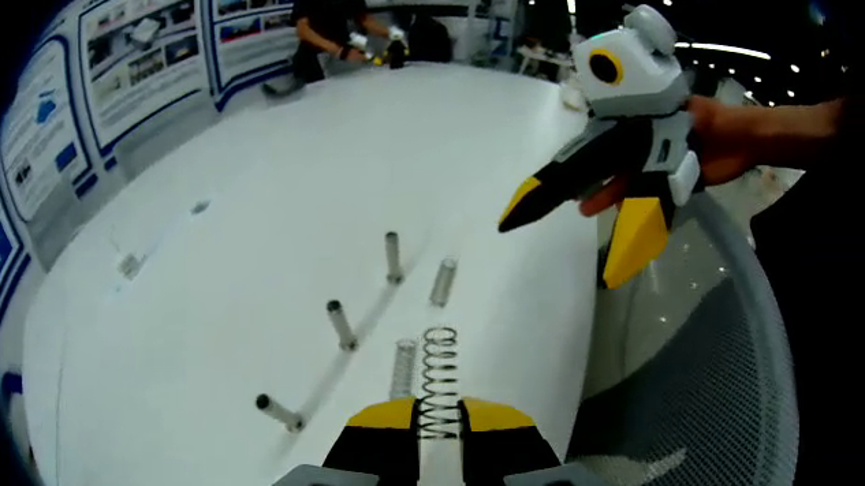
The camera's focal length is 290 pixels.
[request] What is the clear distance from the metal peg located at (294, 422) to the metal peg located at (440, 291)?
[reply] 155 millimeters
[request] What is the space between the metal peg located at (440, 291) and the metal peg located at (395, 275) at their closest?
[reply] 31 millimeters
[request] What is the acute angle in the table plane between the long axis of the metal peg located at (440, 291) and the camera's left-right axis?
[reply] 73°
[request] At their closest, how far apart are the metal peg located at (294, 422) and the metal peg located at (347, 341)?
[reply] 69 millimeters
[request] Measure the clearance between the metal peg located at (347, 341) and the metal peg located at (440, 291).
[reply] 79 millimeters
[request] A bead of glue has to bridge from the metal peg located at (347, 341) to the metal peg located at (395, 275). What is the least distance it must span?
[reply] 71 millimeters
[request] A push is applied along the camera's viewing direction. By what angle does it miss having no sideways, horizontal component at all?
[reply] 47°
